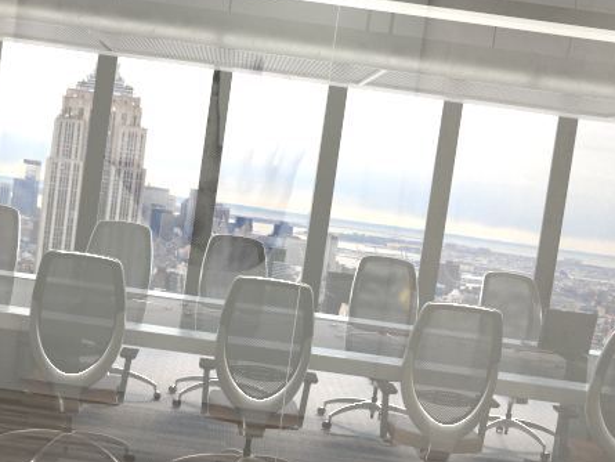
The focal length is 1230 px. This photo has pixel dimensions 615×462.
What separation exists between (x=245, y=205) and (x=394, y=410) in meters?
0.76

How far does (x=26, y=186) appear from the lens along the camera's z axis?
3.61 metres

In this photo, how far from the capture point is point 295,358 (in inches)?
145

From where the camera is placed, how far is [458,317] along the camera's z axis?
371 cm

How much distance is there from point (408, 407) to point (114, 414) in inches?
35.0

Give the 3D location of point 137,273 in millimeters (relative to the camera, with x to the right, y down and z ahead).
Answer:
(-509, 126, 3644)

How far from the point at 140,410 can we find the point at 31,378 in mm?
343

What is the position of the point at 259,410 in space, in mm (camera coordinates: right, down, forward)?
(-147, 540, 3690)

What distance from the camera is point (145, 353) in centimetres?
366

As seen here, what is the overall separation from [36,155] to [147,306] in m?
0.56

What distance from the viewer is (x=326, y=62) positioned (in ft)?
11.9

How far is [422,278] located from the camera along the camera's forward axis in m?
3.70

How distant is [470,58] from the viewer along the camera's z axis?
3.67 m

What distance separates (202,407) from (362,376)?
0.49 m

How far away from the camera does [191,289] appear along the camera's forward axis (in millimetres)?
3655

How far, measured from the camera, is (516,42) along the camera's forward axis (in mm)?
3672

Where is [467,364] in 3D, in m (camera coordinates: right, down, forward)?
(0.48, 0.40, 3.72)

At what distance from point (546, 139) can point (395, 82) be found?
478 mm
